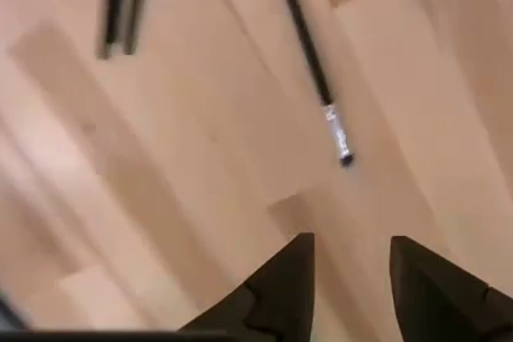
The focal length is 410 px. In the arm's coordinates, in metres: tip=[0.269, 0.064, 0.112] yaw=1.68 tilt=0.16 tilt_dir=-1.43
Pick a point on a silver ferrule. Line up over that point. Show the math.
Silver ferrule: pixel (331, 112)
Spot straight below the gripper: (370, 136)
Error right in the image ≈ -0.022 m
Error up in the image ≈ 0.012 m
Image right, in the arm's axes = (cos(yaw), sin(yaw)) = (cos(1.68), sin(1.68)) = (-0.109, 0.994)
Image up, in the arm's axes = (-sin(yaw), cos(yaw)) = (-0.994, -0.109)
Move = error right × image right + error up × image up = -0.022 × (-0.109, 0.994) + 0.012 × (-0.994, -0.109) = (-0.010, -0.023) m
New position = tip + move = (0.269, 0.064) + (-0.010, -0.023) = (0.259, 0.041) m
Length of the move = √((-0.010)² + (-0.023)²) = 0.025 m
Lined up already (within 0.02 m)? 0.025 ≥ 0.02, so no
